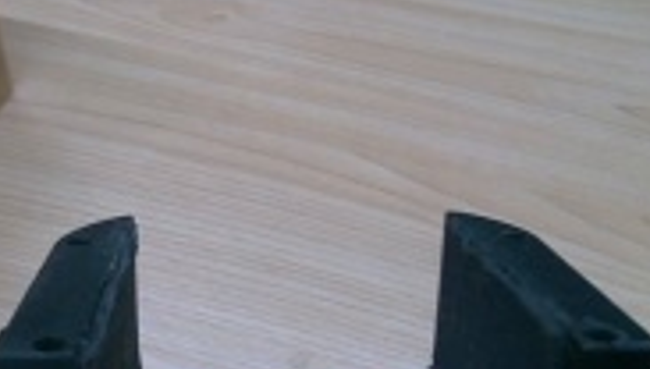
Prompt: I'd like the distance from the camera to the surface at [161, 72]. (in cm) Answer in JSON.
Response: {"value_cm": 29.0}

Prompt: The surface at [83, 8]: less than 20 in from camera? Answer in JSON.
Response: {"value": true}

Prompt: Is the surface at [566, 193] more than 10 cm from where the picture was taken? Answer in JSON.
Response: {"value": true}

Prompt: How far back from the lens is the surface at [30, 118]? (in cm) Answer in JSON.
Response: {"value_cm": 26.6}

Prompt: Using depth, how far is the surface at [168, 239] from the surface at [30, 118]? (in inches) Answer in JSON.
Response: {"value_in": 3.1}

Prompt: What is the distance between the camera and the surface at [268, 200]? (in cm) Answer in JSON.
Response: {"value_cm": 24.6}

